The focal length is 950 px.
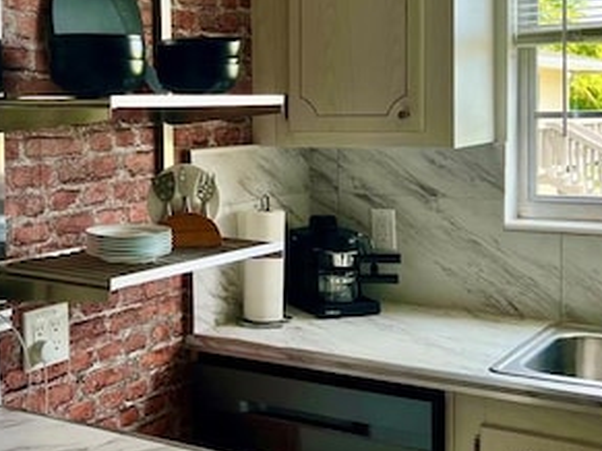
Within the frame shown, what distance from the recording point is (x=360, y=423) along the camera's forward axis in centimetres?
233

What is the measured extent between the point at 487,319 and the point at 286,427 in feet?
2.32

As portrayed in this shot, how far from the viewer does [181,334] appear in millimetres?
2535

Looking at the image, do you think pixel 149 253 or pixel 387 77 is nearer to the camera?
pixel 149 253

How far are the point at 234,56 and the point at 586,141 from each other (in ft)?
3.80

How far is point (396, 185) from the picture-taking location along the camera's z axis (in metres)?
2.96

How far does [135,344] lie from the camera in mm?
2366

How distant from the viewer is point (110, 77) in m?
1.86

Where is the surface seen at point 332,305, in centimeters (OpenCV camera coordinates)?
(8, 22, 278)

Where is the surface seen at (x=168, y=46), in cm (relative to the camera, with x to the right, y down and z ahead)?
(-30, -41, 213)

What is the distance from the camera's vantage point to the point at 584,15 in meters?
2.72

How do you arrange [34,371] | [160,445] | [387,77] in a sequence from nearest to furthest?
1. [160,445]
2. [34,371]
3. [387,77]

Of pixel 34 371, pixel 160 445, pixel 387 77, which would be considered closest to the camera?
pixel 160 445

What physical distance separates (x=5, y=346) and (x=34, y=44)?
0.65m

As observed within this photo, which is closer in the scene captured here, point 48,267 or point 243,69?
point 48,267

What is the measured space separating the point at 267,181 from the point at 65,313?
3.06 feet

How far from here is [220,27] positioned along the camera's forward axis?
8.56 feet

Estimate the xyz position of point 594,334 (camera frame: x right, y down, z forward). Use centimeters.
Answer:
(75, 28, 264)

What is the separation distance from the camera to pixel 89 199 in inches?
85.7

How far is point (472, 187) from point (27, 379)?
4.69ft

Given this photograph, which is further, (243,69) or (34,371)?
(243,69)

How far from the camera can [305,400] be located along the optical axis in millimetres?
2389

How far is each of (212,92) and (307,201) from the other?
0.97 metres
